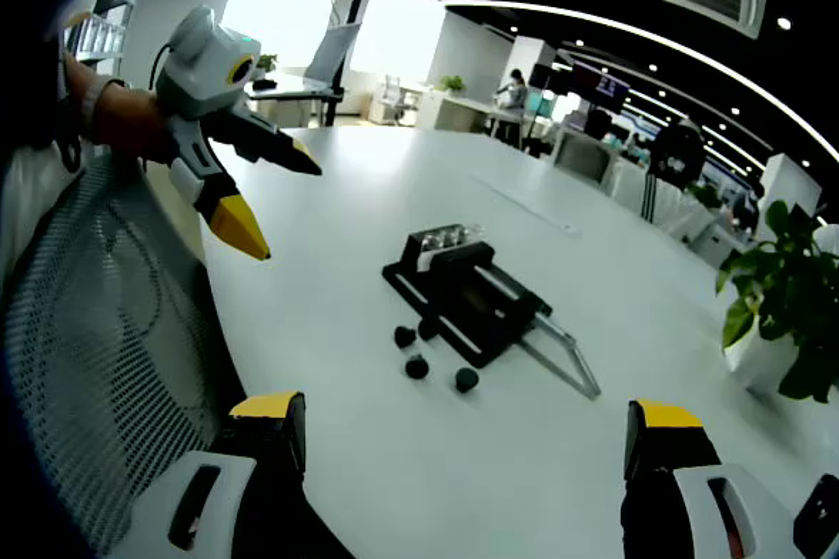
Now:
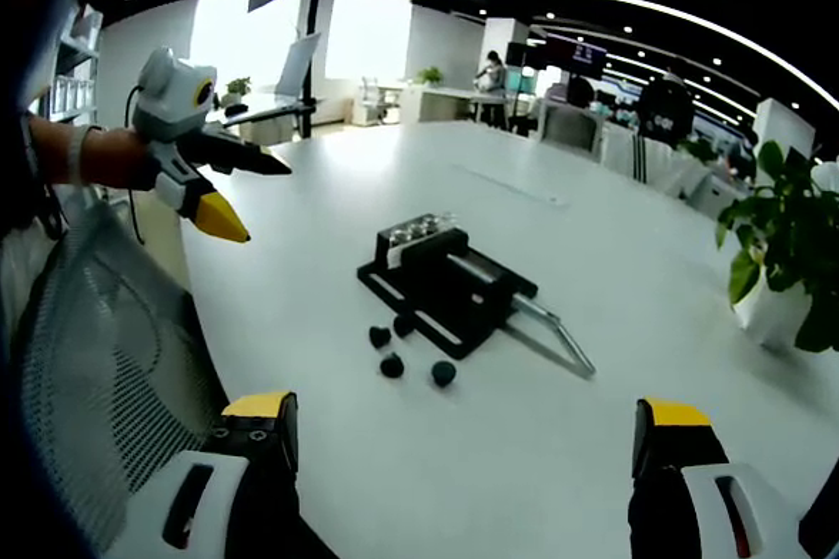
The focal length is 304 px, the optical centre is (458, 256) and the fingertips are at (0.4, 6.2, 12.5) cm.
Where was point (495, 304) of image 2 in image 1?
[515, 320]
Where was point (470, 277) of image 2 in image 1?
[495, 291]
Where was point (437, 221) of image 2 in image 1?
[467, 233]
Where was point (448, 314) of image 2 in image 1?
[468, 323]
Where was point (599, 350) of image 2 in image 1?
[605, 371]
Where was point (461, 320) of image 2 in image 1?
[481, 330]
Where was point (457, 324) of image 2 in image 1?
[476, 334]
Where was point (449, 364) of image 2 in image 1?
[472, 371]
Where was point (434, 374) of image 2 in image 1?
[457, 379]
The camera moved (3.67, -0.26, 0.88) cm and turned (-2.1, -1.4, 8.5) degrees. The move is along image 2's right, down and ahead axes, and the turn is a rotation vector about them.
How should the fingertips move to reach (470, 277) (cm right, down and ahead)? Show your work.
In image 1: (495, 291)
Lens distortion: small
Without the rotation = (495, 291) rotated by (2.1, 1.4, -8.5) degrees = (506, 273)
Disparity in x = 506 - 470 = 36 px
Pixels from centre = 506 - 458 = 48 px
Depth = (focal length * move right - pixels from centre * move ahead) / disparity = (304 * 3.67 - 48 * 0.88) / 36 = (1115.68 - 42.24) / 36 = 1073.44 / 36 = 29.8 cm
Right of the camera = (x - centre x) * depth / focal length = (470 - 458) * 29.8 / 304 = 1.2 cm
Down from the camera = (y - centre y) * depth / focal length = (277 - 256) * 29.8 / 304 = 2.1 cm
Offset = (right, down, depth) - fingertips = (1.2, 2.1, 29.8) - (0.4, 6.2, 12.5) = (0.8, -4.1, 17.3) cm
Would the fingertips close on that exact spot? no
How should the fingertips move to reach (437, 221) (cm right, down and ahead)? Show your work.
In image 1: (467, 233)
Lens distortion: small
Without the rotation = (467, 233) rotated by (2.1, 1.4, -8.5) degrees = (470, 220)
Disparity in x = 470 - 437 = 33 px
Pixels from centre = 470 - 458 = 12 px
Depth = (focal length * move right - pixels from centre * move ahead) / disparity = (304 * 3.67 - 12 * 0.88) / 33 = (1115.68 - 10.56) / 33 = 1105.12 / 33 = 33.5 cm
Right of the camera = (x - centre x) * depth / focal length = (437 - 458) * 33.5 / 304 = -2.3 cm
Down from the camera = (y - centre y) * depth / focal length = (221 - 256) * 33.5 / 304 = -3.9 cm
Offset = (right, down, depth) - fingertips = (-2.3, -3.9, 33.5) - (0.4, 6.2, 12.5) = (-2.7, -10.1, 21.0) cm
Would the fingertips close on that exact spot? no
